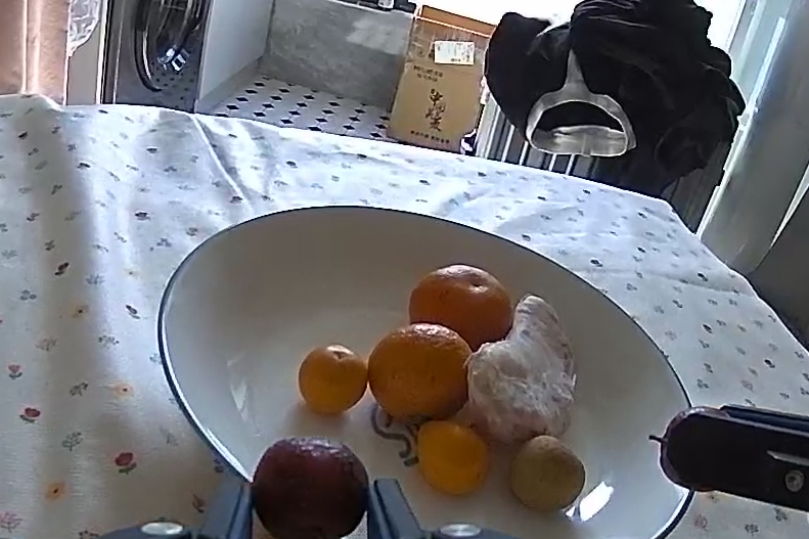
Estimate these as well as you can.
### From this photo, how wide is the yellow fruit at pixel (450, 448)? Answer in a sentence.
The breadth of the yellow fruit at pixel (450, 448) is about 2.5 centimeters.

### The white plate — depth? Answer in a sentence.
The estimated depth of the white plate from the camera is 31.7 centimeters.

### whats closer to the camera the small round brown fruit at pixel (308, 481) or the yellow fruit at pixel (450, 448)
Answer in a sentence.
Of the small round brown fruit at pixel (308, 481) and the yellow fruit at pixel (450, 448), nearest the camera position is the small round brown fruit.

